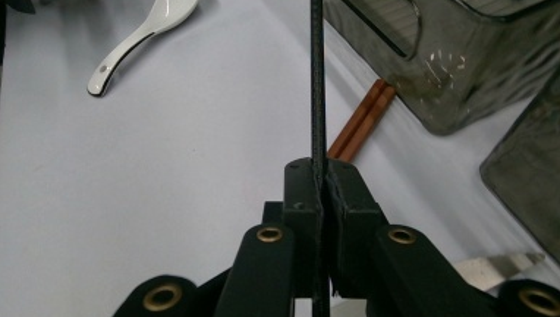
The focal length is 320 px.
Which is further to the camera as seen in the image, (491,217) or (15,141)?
(15,141)

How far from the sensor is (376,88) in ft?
0.647

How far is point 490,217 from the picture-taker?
0.153 meters

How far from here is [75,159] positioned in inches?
8.41

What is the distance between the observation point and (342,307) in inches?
5.15

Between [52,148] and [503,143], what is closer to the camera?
[503,143]

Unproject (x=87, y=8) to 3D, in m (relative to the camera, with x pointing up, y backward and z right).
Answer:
(0.148, -0.316, -0.190)

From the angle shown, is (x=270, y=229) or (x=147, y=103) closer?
(x=270, y=229)

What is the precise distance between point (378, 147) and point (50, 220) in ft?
0.654

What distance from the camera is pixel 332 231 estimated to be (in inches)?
3.27

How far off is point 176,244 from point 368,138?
0.123 metres

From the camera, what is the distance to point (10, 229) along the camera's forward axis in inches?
7.56

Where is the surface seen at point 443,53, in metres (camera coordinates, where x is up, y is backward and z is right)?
(0.049, -0.146, 0.076)

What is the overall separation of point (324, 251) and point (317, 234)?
0.012 m

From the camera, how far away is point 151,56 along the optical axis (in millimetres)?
260

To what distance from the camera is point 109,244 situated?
177mm

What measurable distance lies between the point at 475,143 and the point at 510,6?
13.1 cm

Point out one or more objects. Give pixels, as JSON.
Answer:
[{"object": "thin black chopstick", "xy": [315, 72]}]
